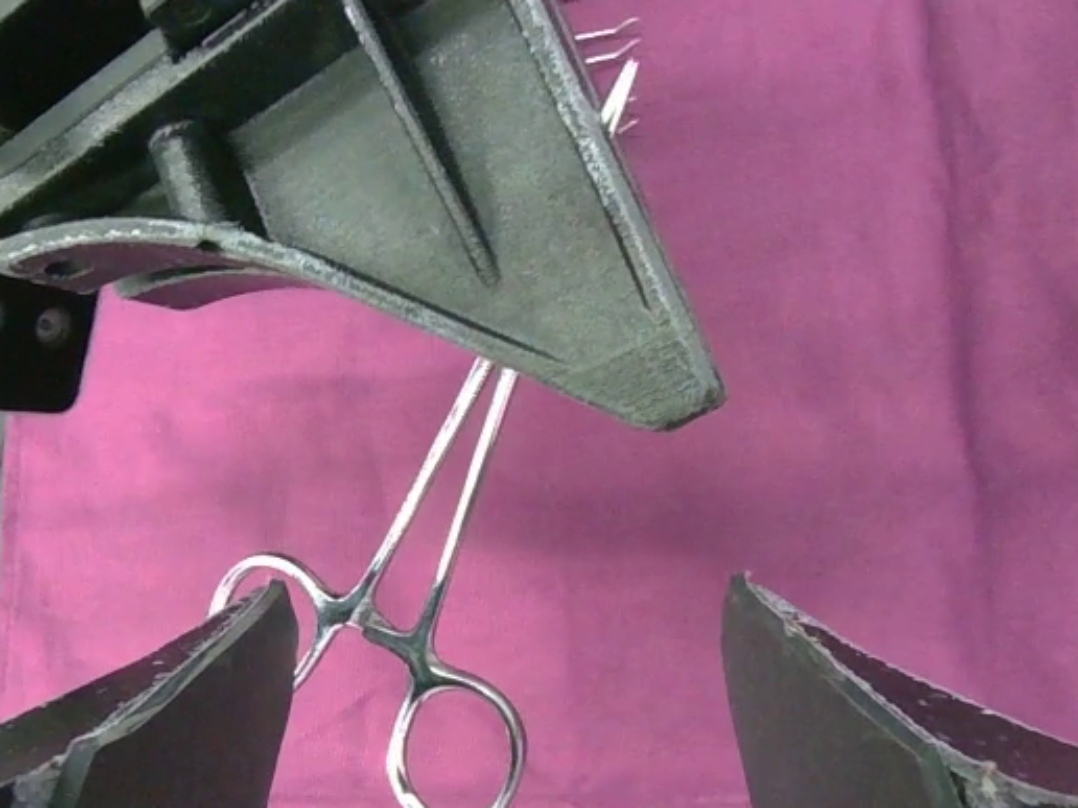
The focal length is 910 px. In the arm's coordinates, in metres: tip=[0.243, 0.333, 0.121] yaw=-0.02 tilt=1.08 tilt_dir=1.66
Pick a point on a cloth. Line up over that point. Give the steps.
Cloth: at (941, 472)
Spot straight below the gripper: (586, 631)
Gap right in the image ≈ 0.097 m
Gap up in the image ≈ 0.040 m
Image right, in the arm's axes = (cos(yaw), sin(yaw)) = (cos(-0.02), sin(-0.02)) = (1.000, -0.020)
Image up, in the arm's axes = (-sin(yaw), cos(yaw)) = (0.020, 1.000)
Move = gap right * image right + gap up * image up = 0.097 * (1.000, -0.020) + 0.040 * (0.020, 1.000) = (0.098, 0.038) m
New position = tip + move = (0.243, 0.333) + (0.098, 0.038) = (0.341, 0.371) m
Length of the move = sqrt(0.098^2 + 0.038^2) = 0.105 m
Lined up before moving (within 0.02 m)? 0.105 >= 0.02, so no
